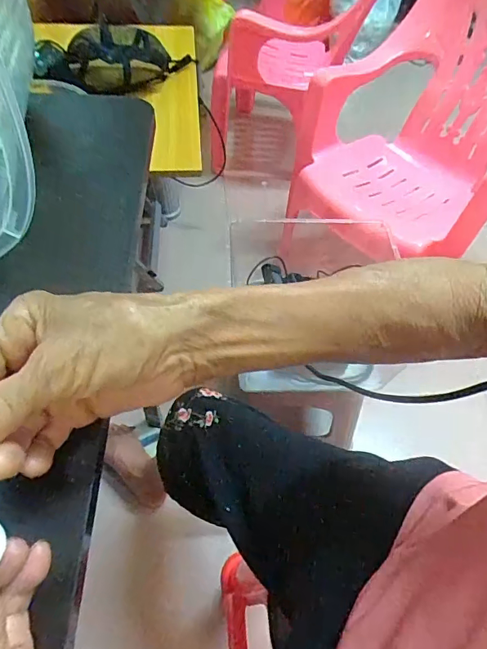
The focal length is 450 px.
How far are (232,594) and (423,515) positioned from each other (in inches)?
19.18

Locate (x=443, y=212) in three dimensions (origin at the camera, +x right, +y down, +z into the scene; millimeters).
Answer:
(485, -271, 1103)

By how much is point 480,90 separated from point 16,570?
50.69 inches

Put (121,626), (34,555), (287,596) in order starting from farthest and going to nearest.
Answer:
(121,626) > (287,596) > (34,555)

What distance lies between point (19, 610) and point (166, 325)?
135mm

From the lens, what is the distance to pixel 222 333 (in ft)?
0.78

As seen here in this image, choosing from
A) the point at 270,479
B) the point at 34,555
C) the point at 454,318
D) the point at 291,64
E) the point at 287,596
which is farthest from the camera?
the point at 291,64

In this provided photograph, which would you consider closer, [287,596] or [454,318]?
[454,318]

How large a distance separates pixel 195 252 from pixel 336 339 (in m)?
1.32

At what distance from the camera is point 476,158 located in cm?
116.2

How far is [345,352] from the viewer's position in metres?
0.28

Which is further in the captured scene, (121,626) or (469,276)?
(121,626)

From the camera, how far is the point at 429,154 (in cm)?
119.6

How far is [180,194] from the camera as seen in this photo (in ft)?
4.63

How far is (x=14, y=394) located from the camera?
0.19 metres

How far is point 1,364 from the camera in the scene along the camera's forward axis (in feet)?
0.70

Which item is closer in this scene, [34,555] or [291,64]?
[34,555]

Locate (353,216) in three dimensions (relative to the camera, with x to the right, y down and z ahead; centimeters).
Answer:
(27.7, -27.2, 114.3)

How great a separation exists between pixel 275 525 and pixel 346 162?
3.134ft

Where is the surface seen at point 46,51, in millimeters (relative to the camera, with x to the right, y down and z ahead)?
(-430, -594, 989)

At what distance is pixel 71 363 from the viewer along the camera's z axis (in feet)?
0.64

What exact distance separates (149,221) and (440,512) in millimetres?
1268

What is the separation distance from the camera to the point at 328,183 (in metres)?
1.12
